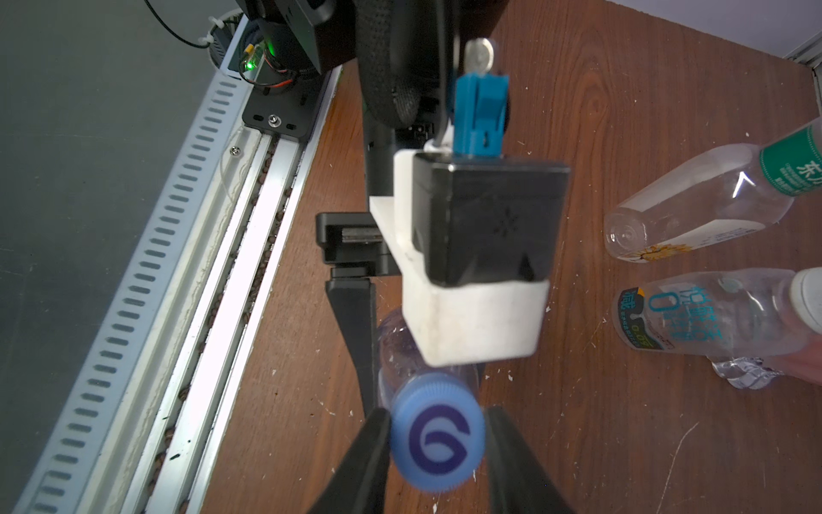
finger-to-blue cap gap:
1 centimeter
